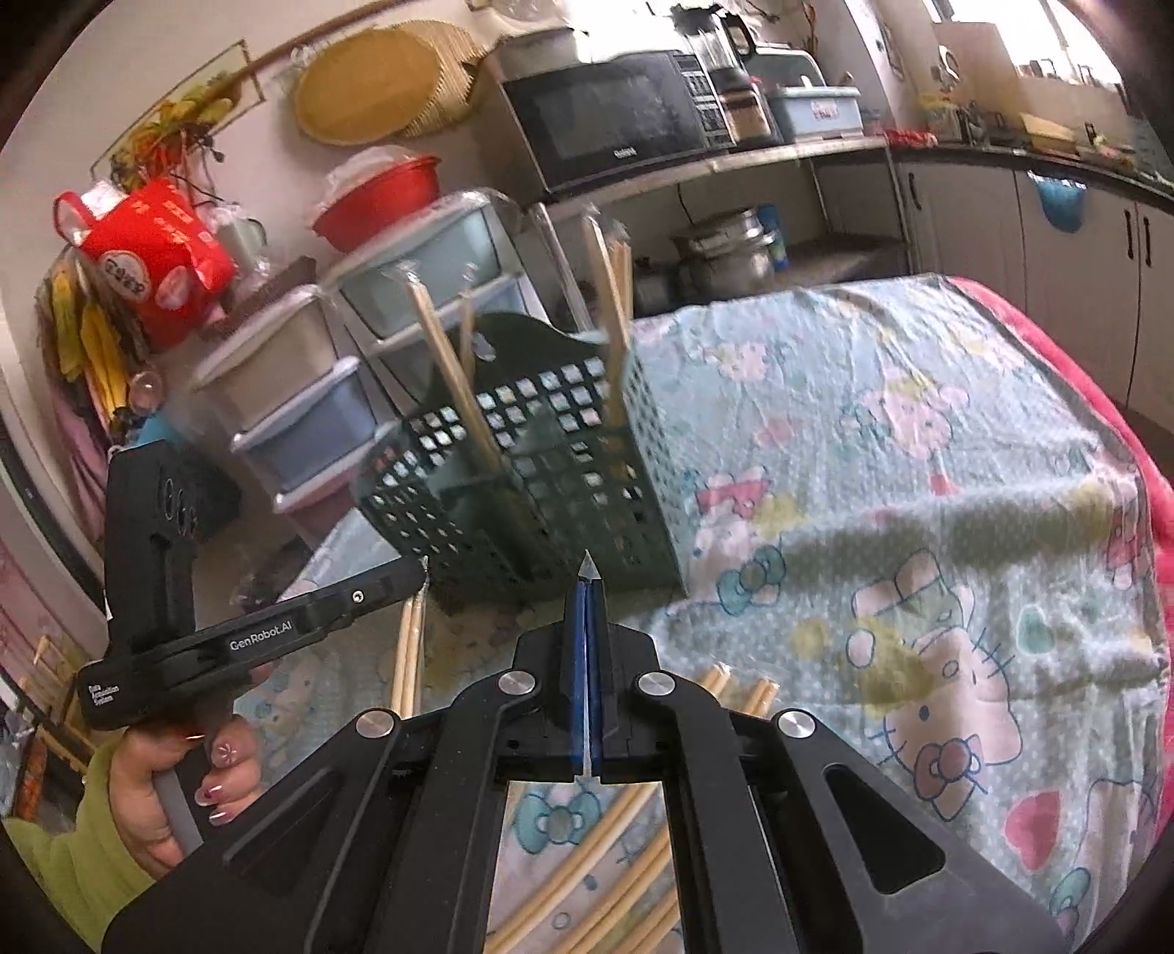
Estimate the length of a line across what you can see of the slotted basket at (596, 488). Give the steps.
Real size ≈ 17.1 cm
Edge pixels: (506, 313), (531, 600)
Apparent size = √((531 − 506)² + (600 − 313)²) = 288 px
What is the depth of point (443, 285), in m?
0.733
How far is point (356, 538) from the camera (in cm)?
43.4
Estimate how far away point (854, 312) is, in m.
0.417
